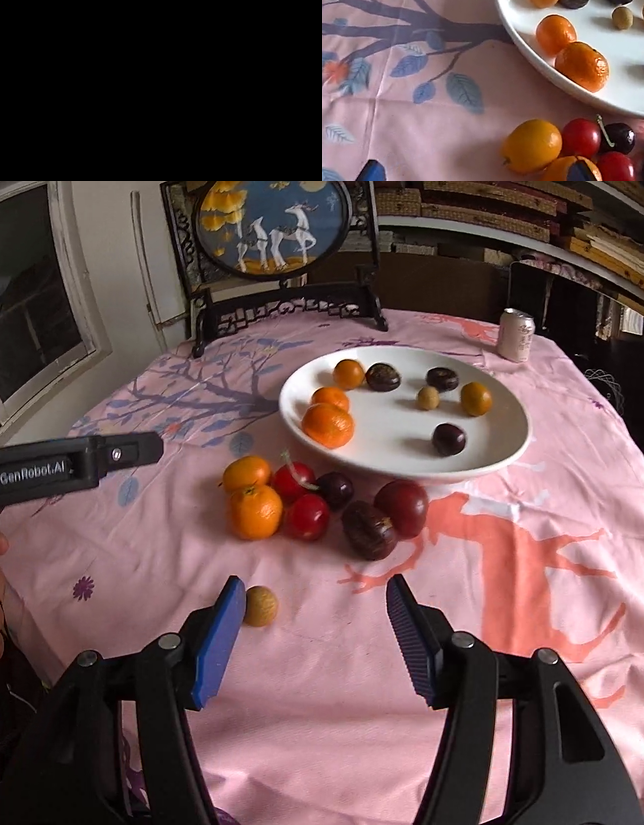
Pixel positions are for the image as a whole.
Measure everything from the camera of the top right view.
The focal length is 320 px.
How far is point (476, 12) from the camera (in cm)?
32.0
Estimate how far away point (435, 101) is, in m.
0.247
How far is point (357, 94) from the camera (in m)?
0.241
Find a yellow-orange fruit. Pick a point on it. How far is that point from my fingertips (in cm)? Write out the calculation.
Where the fingertips would meet: at (474, 163), depth ≈ 13.1 cm
Yellow-orange fruit: at (532, 145), depth ≈ 20.0 cm
Ahead = object depth - fingertip depth = 20.0 - 13.1 = 6.9 cm
Right of the fingertips ≈ 3.7 cm
Down from the fingertips ≈ 0.7 cm
Total distance = √(ahead² + right² + down²) = √(6.9² + 3.7² + 0.7²) = 7.9 cm
